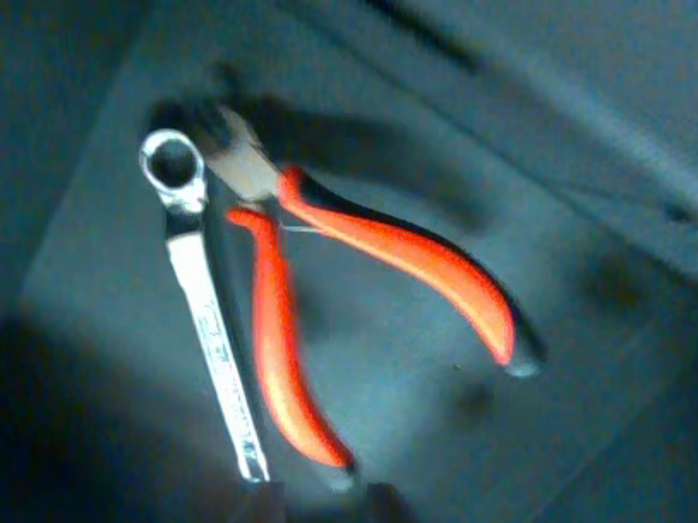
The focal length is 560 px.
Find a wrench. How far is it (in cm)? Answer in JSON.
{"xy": [170, 162], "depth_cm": 16.2}
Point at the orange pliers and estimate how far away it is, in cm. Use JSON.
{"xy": [385, 237], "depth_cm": 14.9}
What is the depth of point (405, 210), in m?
0.165
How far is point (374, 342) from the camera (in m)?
0.180
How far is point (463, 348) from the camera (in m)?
0.179
